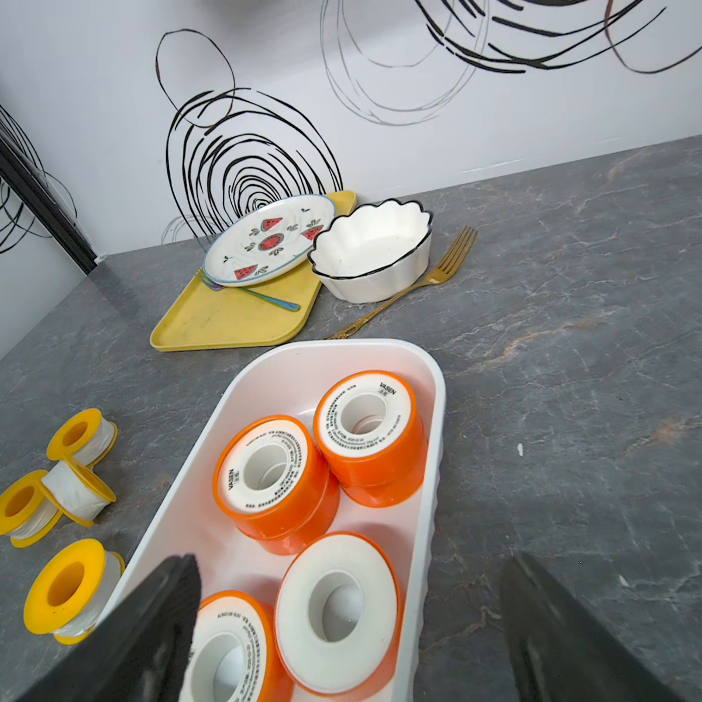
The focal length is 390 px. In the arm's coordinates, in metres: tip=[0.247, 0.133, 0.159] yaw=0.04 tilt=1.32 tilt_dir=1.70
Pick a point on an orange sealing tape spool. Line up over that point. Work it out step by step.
Orange sealing tape spool: pixel (369, 432)
Going straight down, the gripper lands at: (457, 699)
Gap right in the image ≈ -0.022 m
Gap up in the image ≈ 0.112 m
Image right, in the arm's axes = (cos(yaw), sin(yaw)) = (cos(0.04), sin(0.04)) = (0.999, 0.040)
Image up, in the arm's axes = (-sin(yaw), cos(yaw)) = (-0.040, 0.999)
Move = gap right × image right + gap up × image up = -0.022 × (0.999, 0.040) + 0.112 × (-0.040, 0.999) = (-0.026, 0.111) m
Goal = tip + move = (0.247, 0.133) + (-0.026, 0.111) = (0.221, 0.244) m
Length of the move = √((-0.026)² + 0.111²) = 0.114 m
Lined up already (within 0.02 m)? 0.114 ≥ 0.02, so no
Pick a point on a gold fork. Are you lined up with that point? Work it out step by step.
Gold fork: pixel (451, 261)
Going straight down, the gripper lands at: (457, 699)
Gap right in the image ≈ 0.061 m
Gap up in the image ≈ 0.334 m
Image right, in the arm's axes = (cos(yaw), sin(yaw)) = (cos(0.04), sin(0.04)) = (0.999, 0.040)
Image up, in the arm's axes = (-sin(yaw), cos(yaw)) = (-0.040, 0.999)
Move = gap right × image right + gap up × image up = 0.061 × (0.999, 0.040) + 0.334 × (-0.040, 0.999) = (0.048, 0.336) m
Goal = tip + move = (0.247, 0.133) + (0.048, 0.336) = (0.295, 0.469) m
Length of the move = √(0.048² + 0.336²) = 0.339 m
Lined up (within 0.02 m)? 0.339 ≥ 0.02, so no
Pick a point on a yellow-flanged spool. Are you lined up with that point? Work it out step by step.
Yellow-flanged spool: pixel (76, 581)
Going straight down, the gripper lands at: (457, 699)
Gap right in the image ≈ -0.263 m
Gap up in the image ≈ 0.072 m
Image right, in the arm's axes = (cos(yaw), sin(yaw)) = (cos(0.04), sin(0.04)) = (0.999, 0.040)
Image up, in the arm's axes = (-sin(yaw), cos(yaw)) = (-0.040, 0.999)
Move = gap right × image right + gap up × image up = -0.263 × (0.999, 0.040) + 0.072 × (-0.040, 0.999) = (-0.266, 0.061) m
Goal = tip + move = (0.247, 0.133) + (-0.266, 0.061) = (-0.019, 0.194) m
Length of the move = √((-0.266)² + 0.061²) = 0.273 m
Lined up (within 0.02 m)? 0.273 ≥ 0.02, so no
